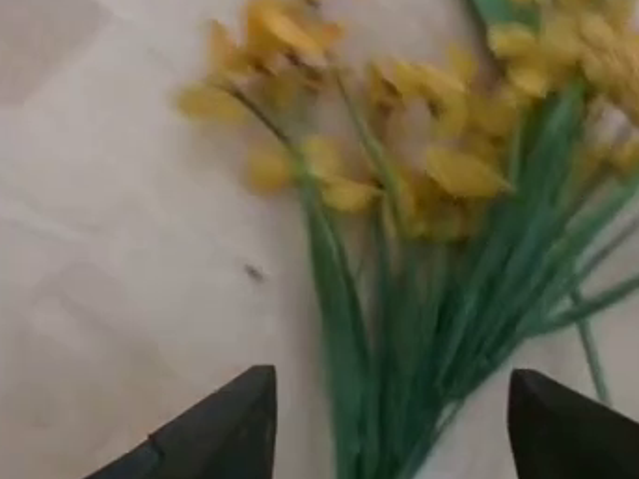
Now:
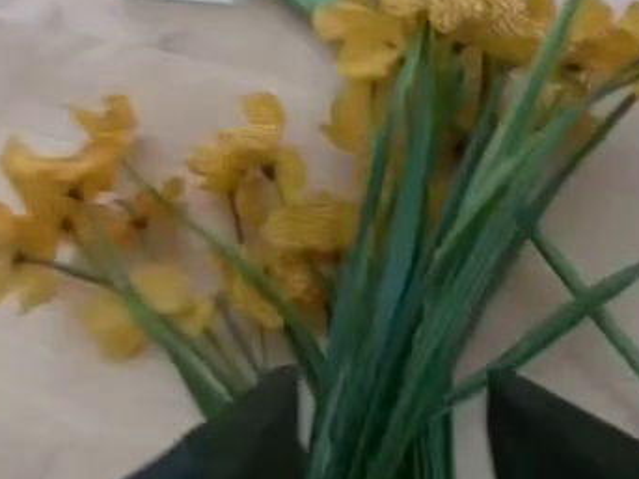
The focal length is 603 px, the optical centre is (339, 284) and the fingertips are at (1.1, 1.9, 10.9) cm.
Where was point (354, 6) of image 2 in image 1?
[524, 33]
